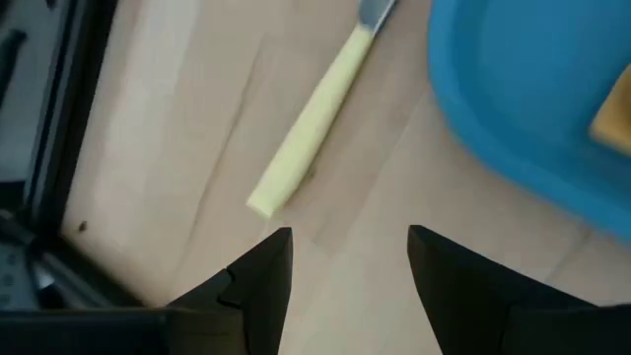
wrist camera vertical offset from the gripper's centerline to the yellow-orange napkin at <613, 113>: up: 0.039 m
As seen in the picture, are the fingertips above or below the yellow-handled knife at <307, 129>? below
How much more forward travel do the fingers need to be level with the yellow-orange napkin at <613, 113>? roughly 0.022 m
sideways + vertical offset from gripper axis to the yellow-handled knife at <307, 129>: left: 0.016 m / up: 0.023 m
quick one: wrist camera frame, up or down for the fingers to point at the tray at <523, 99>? up
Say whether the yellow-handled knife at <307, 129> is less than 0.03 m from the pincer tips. no
